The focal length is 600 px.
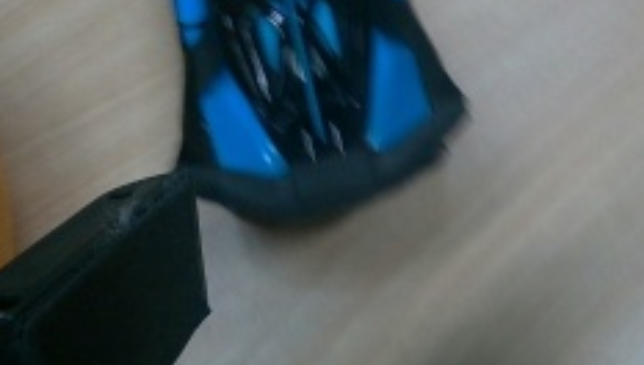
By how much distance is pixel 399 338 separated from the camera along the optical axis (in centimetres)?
15.0

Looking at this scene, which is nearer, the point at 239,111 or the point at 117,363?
the point at 117,363

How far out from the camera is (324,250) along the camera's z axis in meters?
0.162

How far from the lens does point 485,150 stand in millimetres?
163

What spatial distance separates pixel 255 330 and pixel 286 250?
0.022 meters

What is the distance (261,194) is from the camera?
14.8 centimetres

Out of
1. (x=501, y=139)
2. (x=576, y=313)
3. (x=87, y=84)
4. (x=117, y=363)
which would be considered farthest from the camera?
(x=87, y=84)

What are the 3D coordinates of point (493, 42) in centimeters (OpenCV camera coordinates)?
(5.2, -4.2, 17.5)

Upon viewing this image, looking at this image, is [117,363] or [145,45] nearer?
[117,363]

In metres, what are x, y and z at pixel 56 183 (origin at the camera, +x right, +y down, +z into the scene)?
(-0.073, 0.000, 0.183)

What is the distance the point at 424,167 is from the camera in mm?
151

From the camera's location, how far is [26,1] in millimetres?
209

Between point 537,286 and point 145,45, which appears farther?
point 145,45

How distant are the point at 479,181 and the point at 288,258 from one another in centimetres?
5.5

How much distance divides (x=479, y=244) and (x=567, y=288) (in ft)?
0.083

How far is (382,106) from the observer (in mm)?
151

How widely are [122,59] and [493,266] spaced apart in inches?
5.01

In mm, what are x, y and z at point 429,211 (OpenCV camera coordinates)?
(29, 8, 160)

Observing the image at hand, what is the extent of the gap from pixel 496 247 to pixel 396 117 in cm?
4.3

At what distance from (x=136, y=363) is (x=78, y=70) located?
13.9 centimetres

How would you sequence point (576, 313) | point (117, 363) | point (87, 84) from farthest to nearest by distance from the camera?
point (87, 84) → point (576, 313) → point (117, 363)

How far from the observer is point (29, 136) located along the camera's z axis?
19.0 centimetres

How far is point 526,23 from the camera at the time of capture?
17.6cm
